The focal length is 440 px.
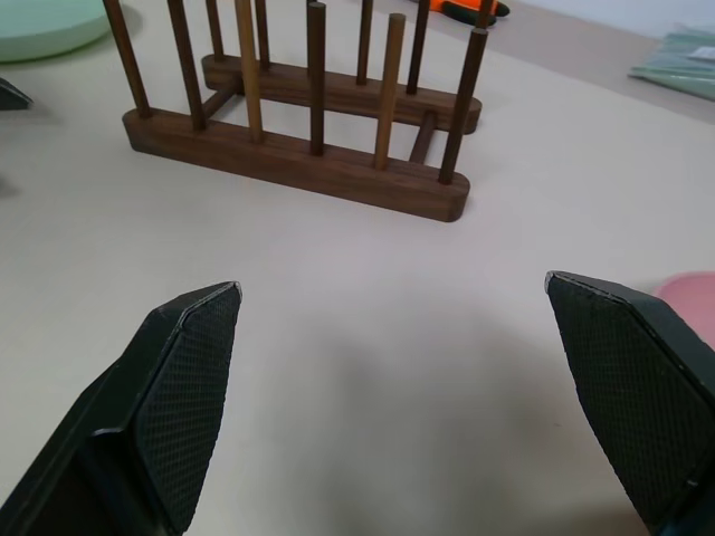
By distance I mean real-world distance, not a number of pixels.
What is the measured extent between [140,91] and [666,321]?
273 mm

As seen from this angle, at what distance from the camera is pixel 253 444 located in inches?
6.02

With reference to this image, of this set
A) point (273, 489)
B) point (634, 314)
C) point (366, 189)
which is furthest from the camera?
point (366, 189)

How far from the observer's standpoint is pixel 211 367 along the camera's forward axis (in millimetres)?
84

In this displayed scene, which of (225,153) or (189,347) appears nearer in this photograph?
(189,347)

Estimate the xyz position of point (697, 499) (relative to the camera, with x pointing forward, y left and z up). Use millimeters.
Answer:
(60, -48, -32)

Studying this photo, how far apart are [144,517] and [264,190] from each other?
0.206 metres

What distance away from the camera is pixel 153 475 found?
0.062 meters

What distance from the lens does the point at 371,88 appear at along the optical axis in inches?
12.38

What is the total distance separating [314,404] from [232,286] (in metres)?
0.081

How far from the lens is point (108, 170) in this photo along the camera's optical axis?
0.835ft

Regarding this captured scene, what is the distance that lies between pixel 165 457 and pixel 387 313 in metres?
0.135

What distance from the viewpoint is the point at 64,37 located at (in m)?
0.335

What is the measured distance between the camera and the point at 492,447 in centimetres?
15.5

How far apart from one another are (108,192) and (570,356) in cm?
24.1

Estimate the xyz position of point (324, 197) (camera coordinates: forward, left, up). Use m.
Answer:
(0.251, 0.015, 0.040)

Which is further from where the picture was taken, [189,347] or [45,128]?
[45,128]

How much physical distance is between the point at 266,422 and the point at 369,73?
31.3 centimetres

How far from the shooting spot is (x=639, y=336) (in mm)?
70

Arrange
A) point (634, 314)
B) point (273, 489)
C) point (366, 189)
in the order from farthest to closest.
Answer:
point (366, 189)
point (273, 489)
point (634, 314)

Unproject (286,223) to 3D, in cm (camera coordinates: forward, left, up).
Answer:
(23.2, 3.4, 2.3)

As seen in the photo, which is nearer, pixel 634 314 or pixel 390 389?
pixel 634 314

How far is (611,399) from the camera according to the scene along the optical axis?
7.8 cm
